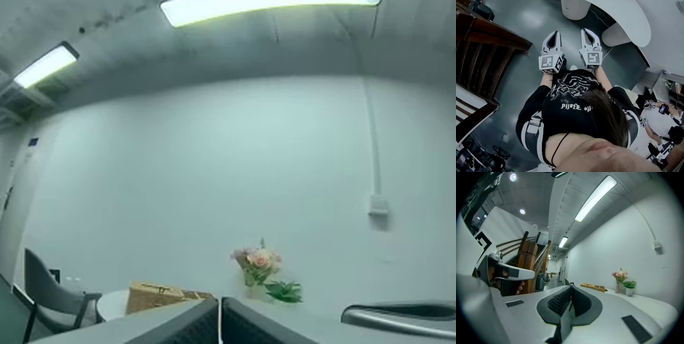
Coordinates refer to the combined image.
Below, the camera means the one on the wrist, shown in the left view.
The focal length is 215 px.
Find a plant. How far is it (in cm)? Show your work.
Position in the image: (284, 292)
Edges: (265, 289), (301, 293)
Size in pixels = sqrt((301 - 265)**2 + (293 - 289)**2) = 36 px
True size ~ 15.9 cm
Distance = focal length * true size / size in pixels = 215 * 15.9 / 36 = 95.0 cm
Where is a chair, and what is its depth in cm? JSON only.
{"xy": [50, 296], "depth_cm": 90.0}
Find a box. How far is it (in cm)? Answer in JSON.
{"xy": [168, 296], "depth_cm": 65.6}
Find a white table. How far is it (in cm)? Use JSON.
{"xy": [107, 306], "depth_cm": 66.1}
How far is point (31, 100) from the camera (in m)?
2.615
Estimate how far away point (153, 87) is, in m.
1.820
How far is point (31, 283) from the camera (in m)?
0.923
